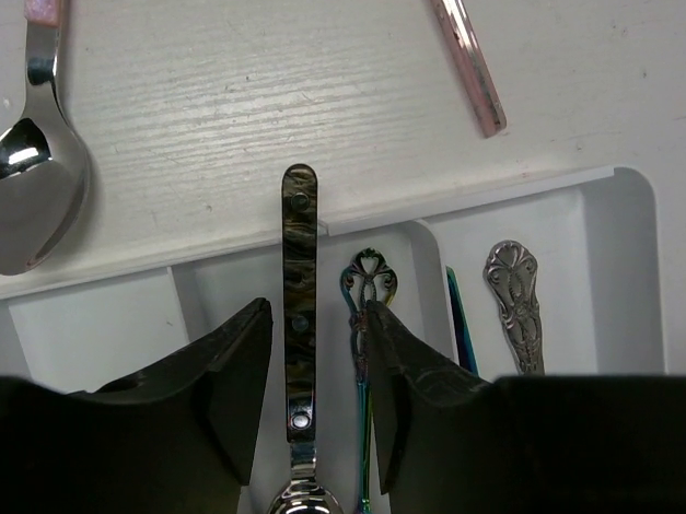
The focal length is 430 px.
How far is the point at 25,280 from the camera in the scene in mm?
180

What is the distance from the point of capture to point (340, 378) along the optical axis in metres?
0.21

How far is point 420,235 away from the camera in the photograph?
0.590ft

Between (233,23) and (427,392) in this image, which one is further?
(233,23)

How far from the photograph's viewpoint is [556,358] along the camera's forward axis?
22.4 cm

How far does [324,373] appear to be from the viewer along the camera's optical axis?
0.20m

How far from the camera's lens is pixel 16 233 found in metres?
0.16

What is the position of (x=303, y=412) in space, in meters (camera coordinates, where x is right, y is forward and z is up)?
(-0.016, 0.173, -0.063)

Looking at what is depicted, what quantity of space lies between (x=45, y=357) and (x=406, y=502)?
0.590 ft

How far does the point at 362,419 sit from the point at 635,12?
235mm

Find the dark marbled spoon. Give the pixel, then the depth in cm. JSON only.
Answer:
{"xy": [300, 268], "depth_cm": 15.1}

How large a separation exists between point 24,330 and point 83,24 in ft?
0.43

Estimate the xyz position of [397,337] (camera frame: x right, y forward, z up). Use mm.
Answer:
(13, 105, -20)

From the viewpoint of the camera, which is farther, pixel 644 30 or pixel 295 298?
pixel 644 30

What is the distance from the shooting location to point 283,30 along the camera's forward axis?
0.18 meters

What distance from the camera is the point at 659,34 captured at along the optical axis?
0.21m

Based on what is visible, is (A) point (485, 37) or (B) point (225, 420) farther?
(A) point (485, 37)

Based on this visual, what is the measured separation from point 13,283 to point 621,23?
302 mm
